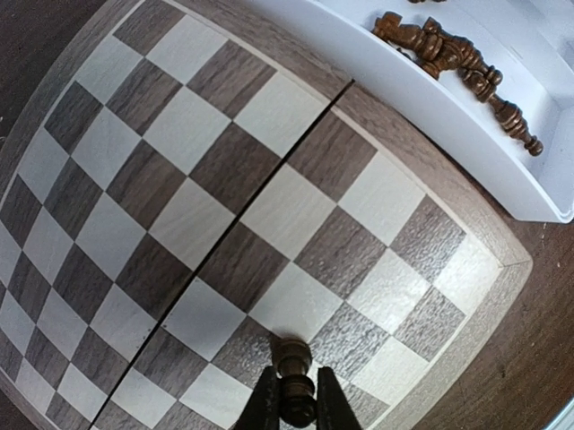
(1) How far away from the viewer does the spot at (x=251, y=223) sit?
Solution: roughly 12.5 cm
(2) How far away from the viewer does the spot at (x=430, y=239) sit?
Solution: roughly 13.0 cm
(3) How far away from the viewer does the spot at (x=395, y=188) sit?
Solution: roughly 12.8 cm
(4) How far away from the viewer does the spot at (x=87, y=12) sit?
Solution: roughly 13.9 cm
(5) How far away from the viewer does the spot at (x=555, y=289) sit?
Solution: roughly 16.4 cm
(6) How far away from the viewer does the spot at (x=348, y=88) sit?
Solution: roughly 12.5 cm
(7) So how far away from us is the spot at (x=215, y=46) in this picture?
Solution: roughly 12.2 cm
(8) Determine the distance from the spot at (x=430, y=239) to the spot at (x=215, y=46).
Solution: roughly 13.5 cm
